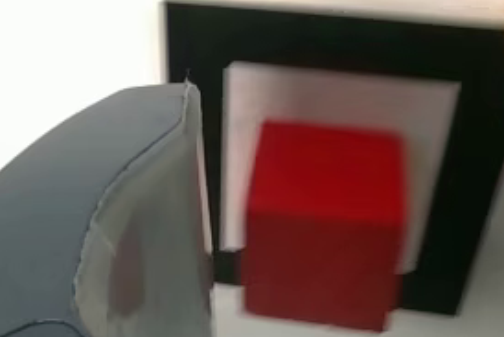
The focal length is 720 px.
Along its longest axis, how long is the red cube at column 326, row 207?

53 mm.

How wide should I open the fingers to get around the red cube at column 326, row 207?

38 mm.

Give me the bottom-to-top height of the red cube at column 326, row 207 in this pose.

40 mm.

